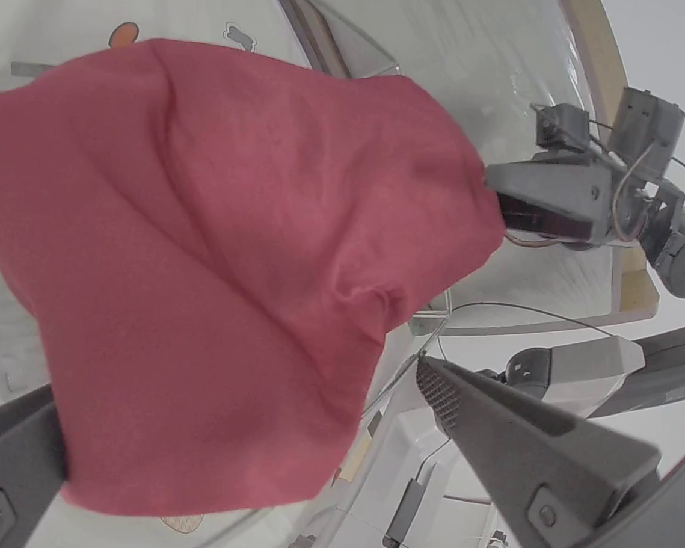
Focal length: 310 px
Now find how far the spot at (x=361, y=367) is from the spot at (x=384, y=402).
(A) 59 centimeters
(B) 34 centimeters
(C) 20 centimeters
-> (B) 34 centimeters
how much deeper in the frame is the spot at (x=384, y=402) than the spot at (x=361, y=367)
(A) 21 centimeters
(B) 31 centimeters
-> (B) 31 centimeters
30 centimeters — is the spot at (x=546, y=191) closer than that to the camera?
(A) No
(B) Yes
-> (B) Yes
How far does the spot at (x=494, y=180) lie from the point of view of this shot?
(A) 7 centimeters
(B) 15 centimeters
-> (B) 15 centimeters
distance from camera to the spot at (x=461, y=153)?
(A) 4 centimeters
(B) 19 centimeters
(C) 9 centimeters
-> (B) 19 centimeters
